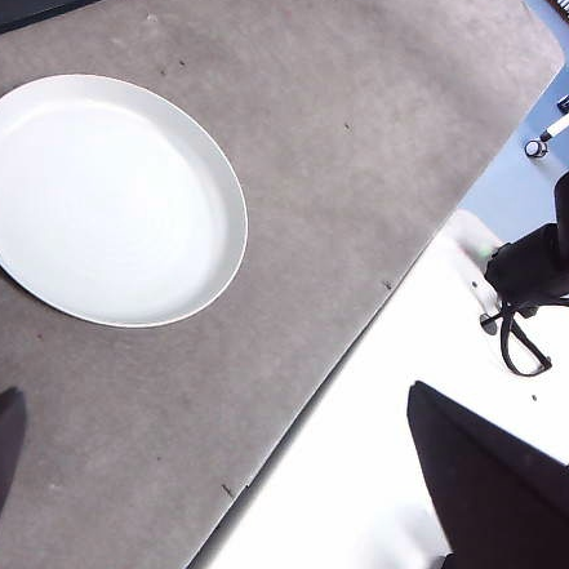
<question>Robot, how far forward along the tool axis is the plate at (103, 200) from your fingertips, in inches? Number only.</question>
<answer>10.9</answer>
<question>Does the end effector need a leftward or rightward shift to align with the plate?</question>
<answer>left</answer>
